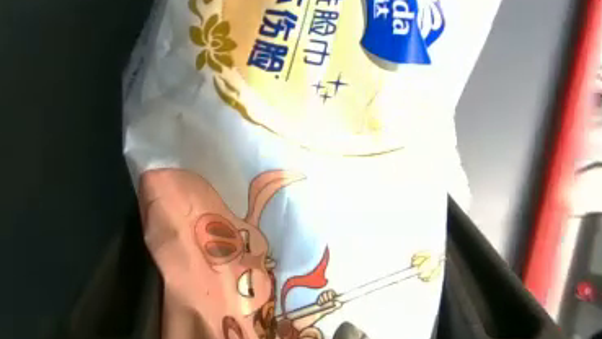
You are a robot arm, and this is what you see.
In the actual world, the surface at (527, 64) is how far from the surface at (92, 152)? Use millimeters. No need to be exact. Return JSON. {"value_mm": 171}
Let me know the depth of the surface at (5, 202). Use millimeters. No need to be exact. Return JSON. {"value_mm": 204}
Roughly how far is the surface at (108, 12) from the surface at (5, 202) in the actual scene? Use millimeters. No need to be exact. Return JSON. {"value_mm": 91}
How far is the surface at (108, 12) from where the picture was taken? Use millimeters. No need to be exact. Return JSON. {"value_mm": 223}
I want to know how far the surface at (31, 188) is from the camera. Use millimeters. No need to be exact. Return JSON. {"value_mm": 206}
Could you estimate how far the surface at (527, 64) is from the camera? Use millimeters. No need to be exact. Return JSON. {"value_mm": 208}
